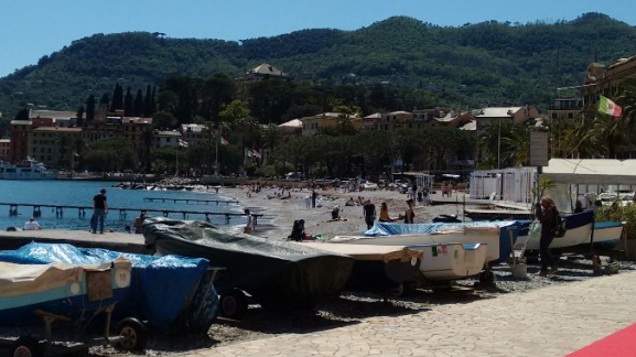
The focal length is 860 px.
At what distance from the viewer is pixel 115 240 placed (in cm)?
3037

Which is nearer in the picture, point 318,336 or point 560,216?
point 318,336

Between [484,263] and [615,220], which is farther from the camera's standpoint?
[615,220]

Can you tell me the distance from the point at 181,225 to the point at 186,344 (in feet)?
11.1

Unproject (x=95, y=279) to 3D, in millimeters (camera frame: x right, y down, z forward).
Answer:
(-2539, 1147, 9824)

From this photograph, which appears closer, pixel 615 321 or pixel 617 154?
pixel 615 321

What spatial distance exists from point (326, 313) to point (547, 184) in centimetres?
1357

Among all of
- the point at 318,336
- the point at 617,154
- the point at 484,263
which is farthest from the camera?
the point at 617,154

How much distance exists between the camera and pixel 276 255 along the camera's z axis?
41.3 feet

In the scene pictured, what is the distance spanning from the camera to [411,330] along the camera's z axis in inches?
437

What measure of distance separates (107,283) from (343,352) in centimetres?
283

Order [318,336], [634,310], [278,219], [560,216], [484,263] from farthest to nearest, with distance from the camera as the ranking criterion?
[278,219]
[560,216]
[484,263]
[634,310]
[318,336]

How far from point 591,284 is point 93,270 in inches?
395

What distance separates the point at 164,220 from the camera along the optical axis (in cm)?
1399

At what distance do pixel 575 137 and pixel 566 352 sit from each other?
54.4 metres

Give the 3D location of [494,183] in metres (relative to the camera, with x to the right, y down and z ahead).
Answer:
(11.29, 0.30, 55.75)

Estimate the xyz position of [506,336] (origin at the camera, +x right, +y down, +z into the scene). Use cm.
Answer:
(223, 187, 1037)

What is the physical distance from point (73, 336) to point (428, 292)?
7.21 m

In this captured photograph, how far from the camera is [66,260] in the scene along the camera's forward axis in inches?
478

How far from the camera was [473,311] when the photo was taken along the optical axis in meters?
12.8

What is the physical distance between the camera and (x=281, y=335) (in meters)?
11.1

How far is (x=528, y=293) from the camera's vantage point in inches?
590

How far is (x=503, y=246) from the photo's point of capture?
58.1 feet
